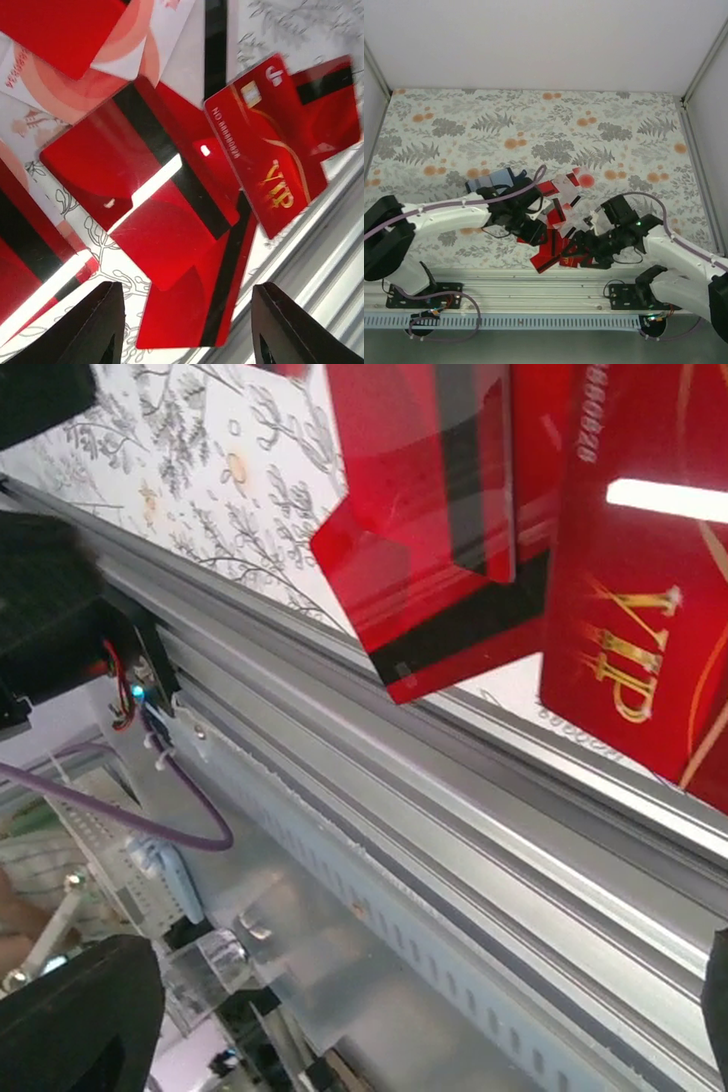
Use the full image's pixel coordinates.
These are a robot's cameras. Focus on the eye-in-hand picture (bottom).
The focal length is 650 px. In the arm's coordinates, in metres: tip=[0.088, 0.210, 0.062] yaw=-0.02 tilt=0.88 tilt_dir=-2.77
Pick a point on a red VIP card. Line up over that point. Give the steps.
Red VIP card: pixel (721, 622)
Spot straight below the gripper: (666, 775)
Error right in the image ≈ 0.001 m
Error up in the image ≈ 0.035 m
Image right, in the arm's axes = (cos(yaw), sin(yaw)) = (cos(-0.02), sin(-0.02)) = (1.000, -0.020)
Image up, in the arm's axes = (-sin(yaw), cos(yaw)) = (0.020, 1.000)
Move = error right × image right + error up × image up = 0.001 × (1.000, -0.020) + 0.035 × (0.020, 1.000) = (0.002, 0.035) m
New position = tip + move = (0.088, 0.210) + (0.002, 0.035) = (0.090, 0.245) m
Length of the move = √(0.002² + 0.035²) = 0.035 m
Lined up before moving (within 0.02 m)? 0.035 ≥ 0.02, so no
